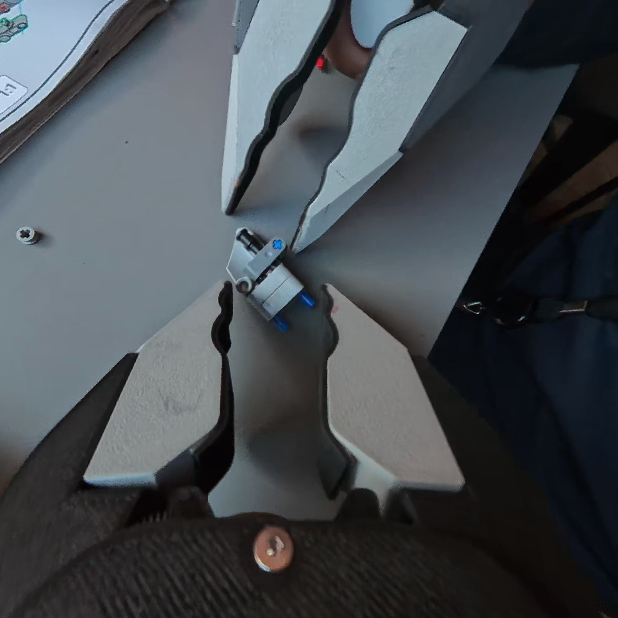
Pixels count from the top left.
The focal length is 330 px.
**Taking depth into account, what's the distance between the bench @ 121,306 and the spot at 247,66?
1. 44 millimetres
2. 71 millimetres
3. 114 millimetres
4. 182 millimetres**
3

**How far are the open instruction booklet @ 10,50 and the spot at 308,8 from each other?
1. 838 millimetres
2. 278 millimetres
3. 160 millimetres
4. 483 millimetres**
3

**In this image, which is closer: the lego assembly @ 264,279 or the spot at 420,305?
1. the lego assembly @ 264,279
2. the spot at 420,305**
1

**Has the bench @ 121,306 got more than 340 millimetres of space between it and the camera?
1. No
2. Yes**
1

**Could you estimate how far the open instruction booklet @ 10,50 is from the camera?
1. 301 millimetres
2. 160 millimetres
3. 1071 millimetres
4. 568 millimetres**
2

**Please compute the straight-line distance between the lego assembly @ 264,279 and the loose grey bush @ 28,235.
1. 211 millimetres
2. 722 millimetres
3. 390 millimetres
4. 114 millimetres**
4

